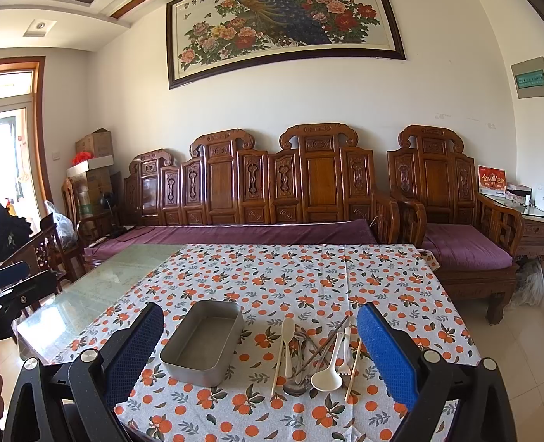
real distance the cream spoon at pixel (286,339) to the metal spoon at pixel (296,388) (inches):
5.2
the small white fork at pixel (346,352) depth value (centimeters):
40.3
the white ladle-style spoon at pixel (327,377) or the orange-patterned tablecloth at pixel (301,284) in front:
white ladle-style spoon
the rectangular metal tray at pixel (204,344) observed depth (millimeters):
458
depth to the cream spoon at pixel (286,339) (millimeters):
461
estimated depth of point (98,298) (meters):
0.637
